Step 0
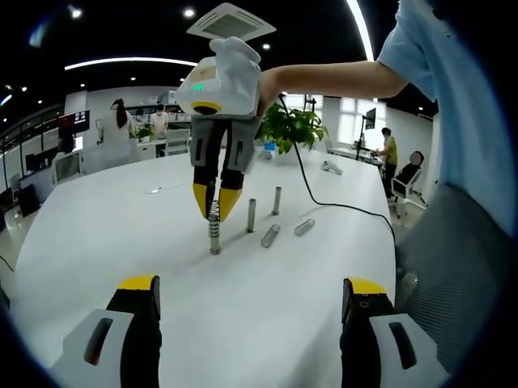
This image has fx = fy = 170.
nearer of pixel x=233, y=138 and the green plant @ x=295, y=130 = pixel x=233, y=138
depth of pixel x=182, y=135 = 276.5 cm
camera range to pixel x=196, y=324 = 12.9 cm
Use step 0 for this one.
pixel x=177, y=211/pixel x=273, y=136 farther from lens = pixel x=273, y=136
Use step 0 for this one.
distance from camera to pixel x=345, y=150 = 359.6 cm
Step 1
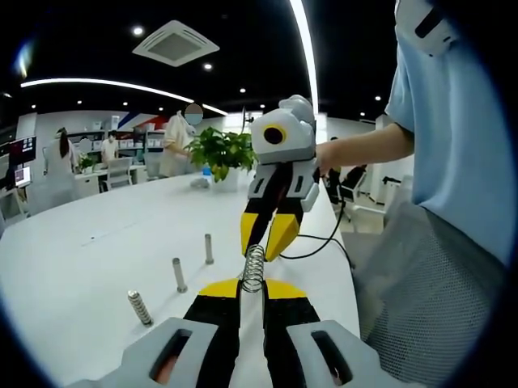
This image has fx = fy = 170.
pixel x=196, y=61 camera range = 253.8 cm
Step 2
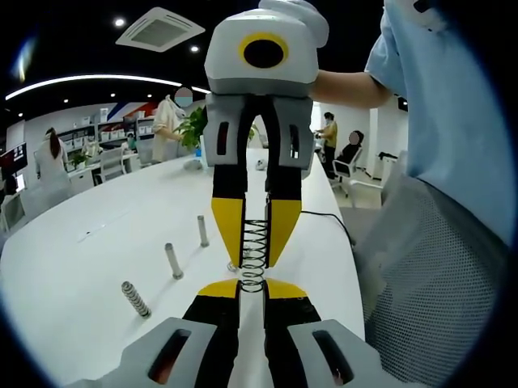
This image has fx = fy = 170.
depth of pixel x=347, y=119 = 400.3 cm
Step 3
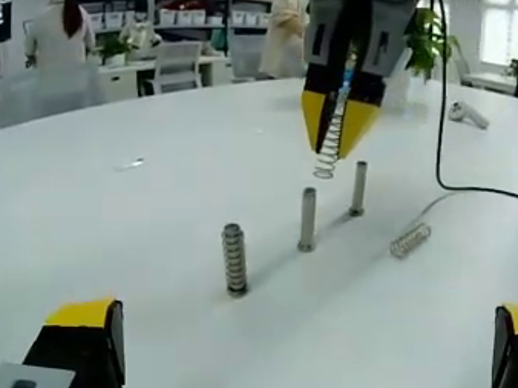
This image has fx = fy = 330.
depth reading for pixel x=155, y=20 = 471.4 cm
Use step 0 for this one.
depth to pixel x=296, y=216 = 35.5 cm
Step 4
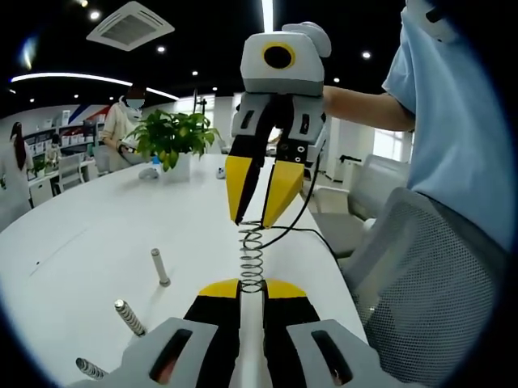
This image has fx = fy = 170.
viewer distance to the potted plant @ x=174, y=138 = 59.7 cm
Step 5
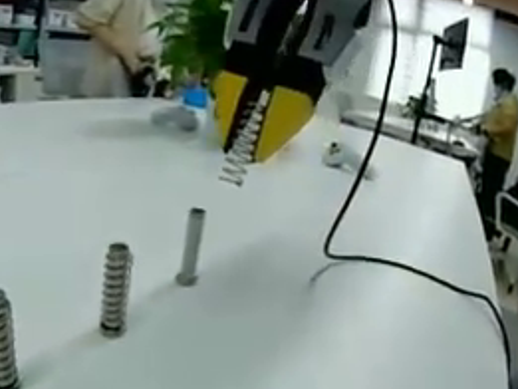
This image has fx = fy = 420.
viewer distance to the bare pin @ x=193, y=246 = 30.2 cm
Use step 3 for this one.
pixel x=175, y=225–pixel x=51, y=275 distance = 14.1 cm
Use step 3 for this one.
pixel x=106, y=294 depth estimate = 23.4 cm
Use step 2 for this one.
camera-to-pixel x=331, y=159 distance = 311.0 cm
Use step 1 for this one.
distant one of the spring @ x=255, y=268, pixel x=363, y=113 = pixel x=363, y=113
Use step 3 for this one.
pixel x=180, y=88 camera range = 304.1 cm
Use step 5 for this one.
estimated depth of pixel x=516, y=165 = 449.8 cm
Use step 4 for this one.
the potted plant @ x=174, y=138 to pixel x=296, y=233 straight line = 57.4 cm
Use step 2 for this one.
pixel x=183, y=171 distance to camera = 86.4 cm
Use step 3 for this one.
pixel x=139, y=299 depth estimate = 23.2 cm
